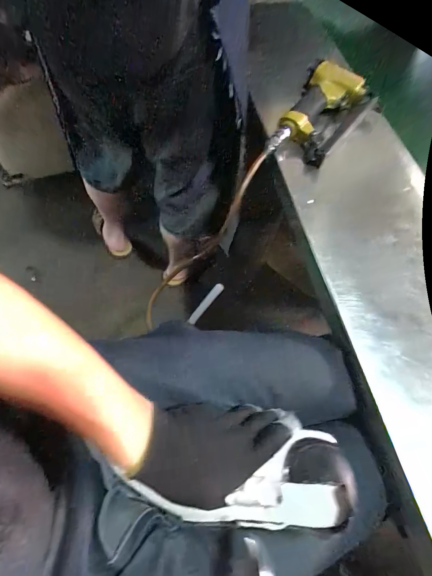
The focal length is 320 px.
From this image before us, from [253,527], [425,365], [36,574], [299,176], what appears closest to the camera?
[36,574]

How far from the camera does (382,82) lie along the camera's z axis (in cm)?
54.0

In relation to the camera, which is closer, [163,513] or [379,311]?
[163,513]

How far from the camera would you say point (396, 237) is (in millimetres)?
451

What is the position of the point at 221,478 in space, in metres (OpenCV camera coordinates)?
(0.005, 0.176, 0.293)

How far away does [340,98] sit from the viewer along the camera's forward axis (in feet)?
1.809

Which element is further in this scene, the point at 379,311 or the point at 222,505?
the point at 379,311

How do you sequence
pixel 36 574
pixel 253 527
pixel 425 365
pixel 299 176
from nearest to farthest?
pixel 36 574 < pixel 253 527 < pixel 425 365 < pixel 299 176

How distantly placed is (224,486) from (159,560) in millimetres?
104

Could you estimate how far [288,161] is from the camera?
1.720 feet

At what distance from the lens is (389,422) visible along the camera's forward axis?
1.192 feet

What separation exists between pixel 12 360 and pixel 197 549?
251 mm

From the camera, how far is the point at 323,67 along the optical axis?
1.798 feet

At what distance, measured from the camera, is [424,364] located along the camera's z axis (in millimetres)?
361

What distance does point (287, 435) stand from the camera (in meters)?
0.313

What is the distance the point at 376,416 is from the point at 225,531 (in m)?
0.206

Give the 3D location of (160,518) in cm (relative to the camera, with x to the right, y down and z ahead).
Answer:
(-5.7, 23.8, 32.7)

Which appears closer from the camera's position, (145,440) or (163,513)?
(145,440)

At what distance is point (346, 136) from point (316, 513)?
526 millimetres

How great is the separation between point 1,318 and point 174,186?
1.655 ft

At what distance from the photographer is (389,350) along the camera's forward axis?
0.370m

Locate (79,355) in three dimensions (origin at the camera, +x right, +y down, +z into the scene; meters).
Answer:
(-0.117, 0.058, 0.271)

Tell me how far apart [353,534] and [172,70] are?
1.569ft
